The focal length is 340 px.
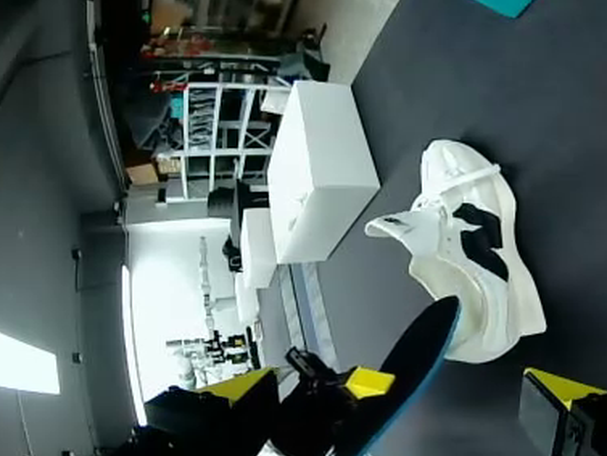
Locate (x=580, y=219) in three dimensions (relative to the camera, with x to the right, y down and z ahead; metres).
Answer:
(0.270, -0.013, 0.253)

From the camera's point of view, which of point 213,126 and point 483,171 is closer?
point 483,171

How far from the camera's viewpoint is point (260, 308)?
2.434m

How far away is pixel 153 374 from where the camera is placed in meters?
4.090

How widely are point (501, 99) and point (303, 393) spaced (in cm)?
41.9

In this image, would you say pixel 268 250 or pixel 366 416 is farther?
pixel 268 250

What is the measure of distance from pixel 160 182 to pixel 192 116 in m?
1.858

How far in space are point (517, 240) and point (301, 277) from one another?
1.017 m

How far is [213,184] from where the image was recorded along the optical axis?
4.847 meters

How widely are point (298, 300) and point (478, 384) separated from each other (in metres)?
1.002

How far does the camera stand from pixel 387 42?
24.22 inches

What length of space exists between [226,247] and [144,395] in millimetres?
2407

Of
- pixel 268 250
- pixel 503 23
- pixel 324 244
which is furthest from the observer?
pixel 268 250

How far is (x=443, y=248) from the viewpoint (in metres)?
0.321

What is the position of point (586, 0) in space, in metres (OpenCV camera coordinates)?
(0.273, -0.262, 0.205)

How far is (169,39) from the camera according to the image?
2.963 m

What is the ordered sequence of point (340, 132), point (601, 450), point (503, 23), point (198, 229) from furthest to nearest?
point (198, 229), point (340, 132), point (503, 23), point (601, 450)

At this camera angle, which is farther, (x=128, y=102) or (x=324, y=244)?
(x=128, y=102)

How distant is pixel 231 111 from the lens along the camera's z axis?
421.6cm

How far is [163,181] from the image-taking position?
504.5cm

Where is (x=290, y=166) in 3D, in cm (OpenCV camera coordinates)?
(-3.3, -14.1, 78.0)

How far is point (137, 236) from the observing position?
16.106 ft

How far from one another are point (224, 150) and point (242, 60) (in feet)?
4.364
